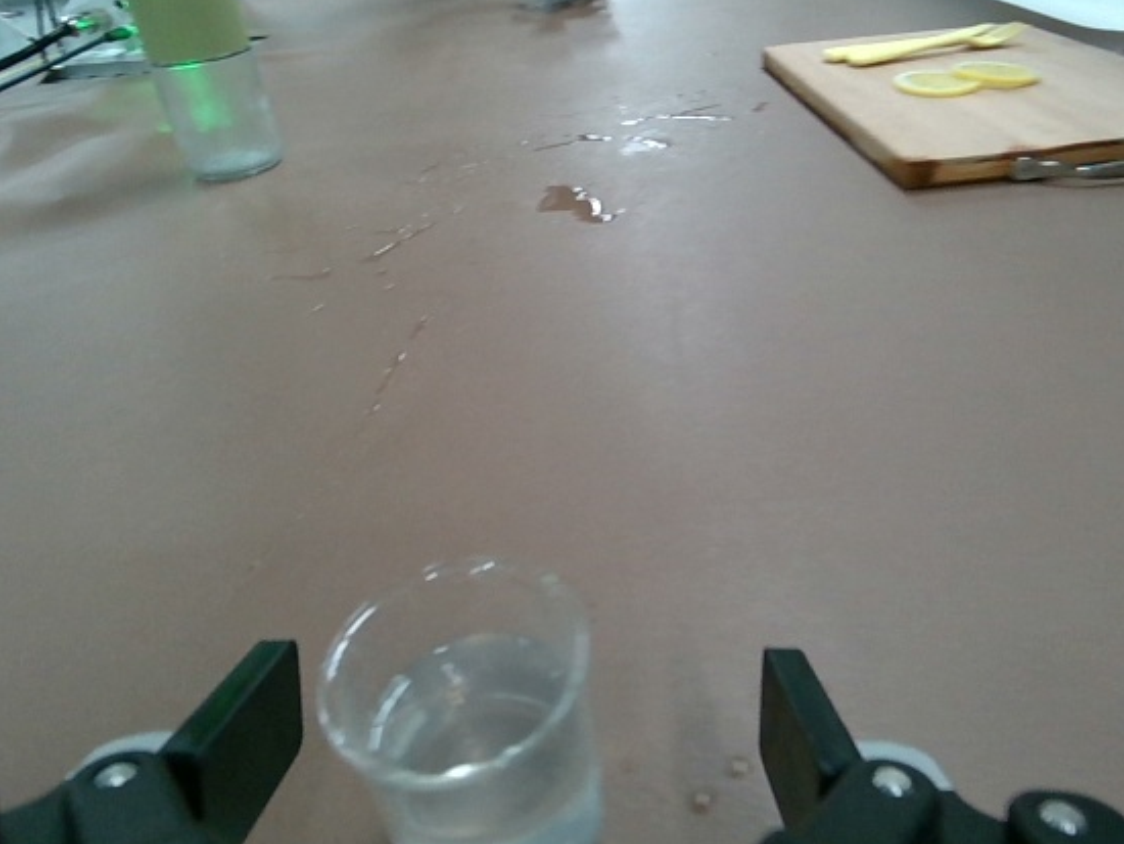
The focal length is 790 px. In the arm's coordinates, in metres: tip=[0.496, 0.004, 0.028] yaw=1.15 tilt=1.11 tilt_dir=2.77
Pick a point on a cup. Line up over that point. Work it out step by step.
Cup: at (466, 720)
Where the gripper would land: (544, 698)
Gap right in the image ≈ -0.021 m
Gap up in the image ≈ 0.008 m (measured parallel to the ground, though from here the point appears below the landing spot)
Image right, in the arm's axes = (cos(yaw), sin(yaw)) = (cos(1.15), sin(1.15)) = (0.408, 0.913)
Image up, in the arm's axes = (-sin(yaw), cos(yaw)) = (-0.913, 0.408)
Move = gap right × image right + gap up × image up = -0.021 × (0.408, 0.913) + 0.008 × (-0.913, 0.408) = (-0.016, -0.016) m
New position = tip + move = (0.496, 0.004) + (-0.016, -0.016) = (0.480, -0.012) m
Distance to move = √((-0.016)² + (-0.016)²) = 0.023 m
Lined up to begin with (within 0.02 m)? 0.023 ≥ 0.02, so no
